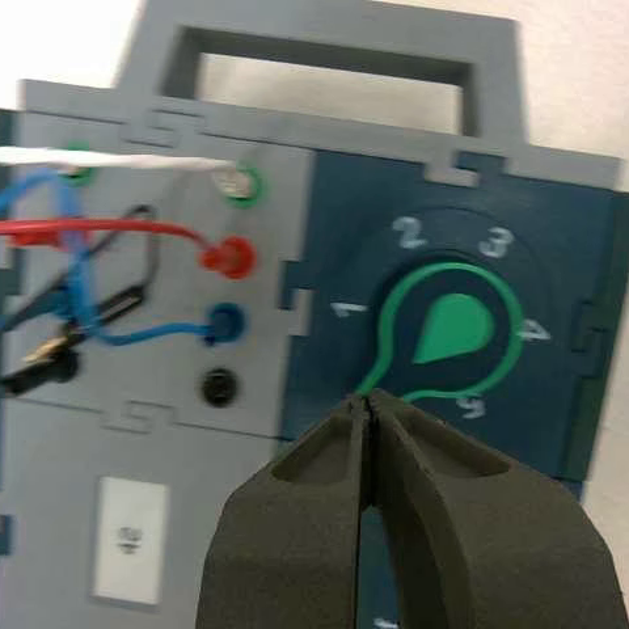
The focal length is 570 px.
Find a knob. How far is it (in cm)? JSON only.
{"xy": [455, 328], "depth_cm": 16.9}
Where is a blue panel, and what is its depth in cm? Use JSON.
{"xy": [582, 262], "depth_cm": 18.6}
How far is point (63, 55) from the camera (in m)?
0.265
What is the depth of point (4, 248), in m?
0.194
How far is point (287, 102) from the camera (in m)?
0.268
